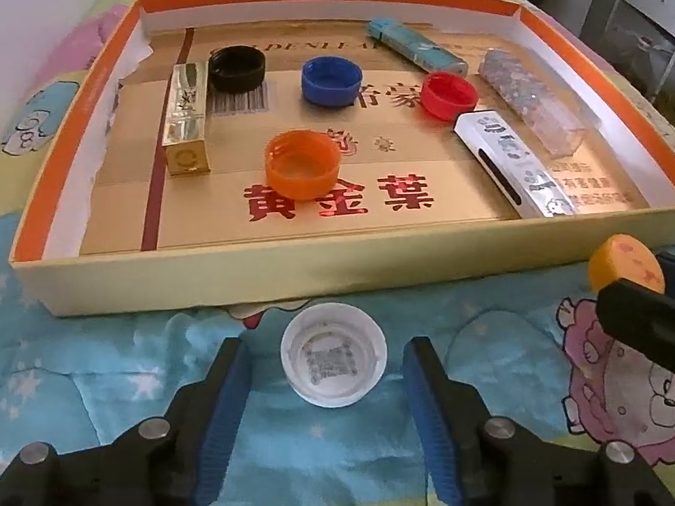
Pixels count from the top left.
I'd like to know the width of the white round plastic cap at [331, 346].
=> ~3.1 centimeters
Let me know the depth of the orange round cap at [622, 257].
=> ~11.1 centimeters
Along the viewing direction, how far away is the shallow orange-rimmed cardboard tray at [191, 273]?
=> ~11.3 centimeters
